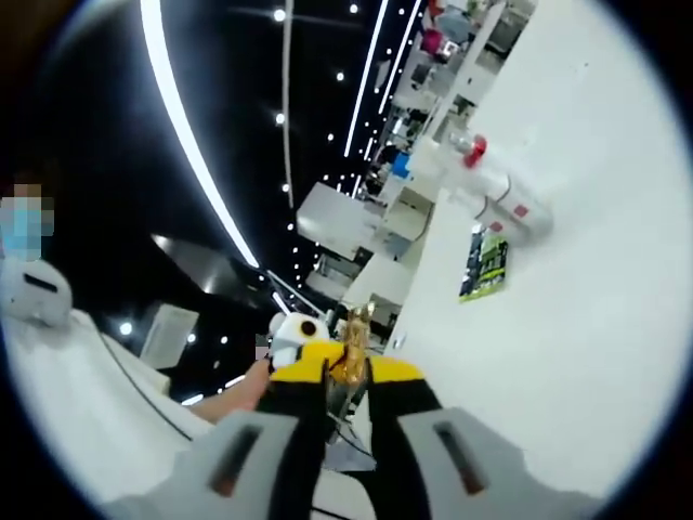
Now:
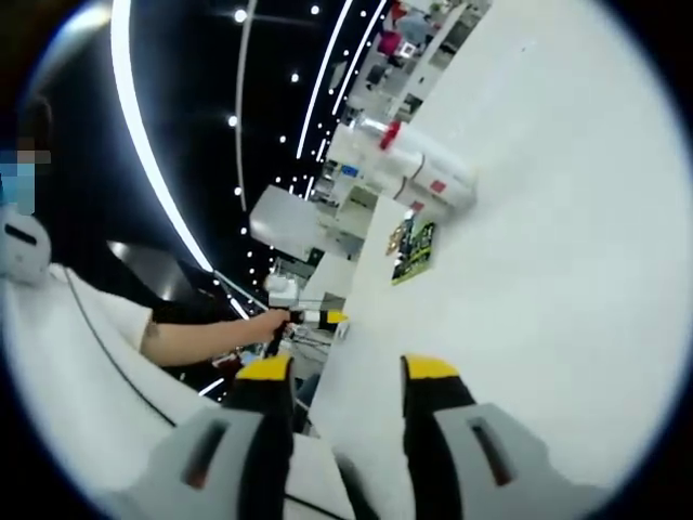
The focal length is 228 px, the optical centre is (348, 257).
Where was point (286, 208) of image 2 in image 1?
[336, 207]
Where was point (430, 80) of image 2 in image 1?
[480, 83]
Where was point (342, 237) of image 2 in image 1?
[390, 238]
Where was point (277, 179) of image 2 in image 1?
[325, 176]
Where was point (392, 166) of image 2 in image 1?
[476, 185]
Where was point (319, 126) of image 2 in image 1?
[366, 124]
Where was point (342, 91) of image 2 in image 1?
[388, 90]
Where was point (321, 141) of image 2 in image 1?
[368, 140]
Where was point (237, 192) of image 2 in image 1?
[285, 188]
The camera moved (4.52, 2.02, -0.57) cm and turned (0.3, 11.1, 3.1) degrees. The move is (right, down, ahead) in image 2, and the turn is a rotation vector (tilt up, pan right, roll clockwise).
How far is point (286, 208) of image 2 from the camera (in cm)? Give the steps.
Same point in image 1: (336, 207)
Lens distortion: small
Corrected for the turn = (336, 207) rotated by (-0.3, -11.1, -3.1) degrees = (288, 209)
Disparity in x = 288 - 286 = 2 px, too small to triangulate
Depth ≈ 464.9 cm
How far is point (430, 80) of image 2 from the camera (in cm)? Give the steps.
Same point in image 1: (480, 83)
Lens distortion: too large to triangulate
Depth ≈ 149.9 cm
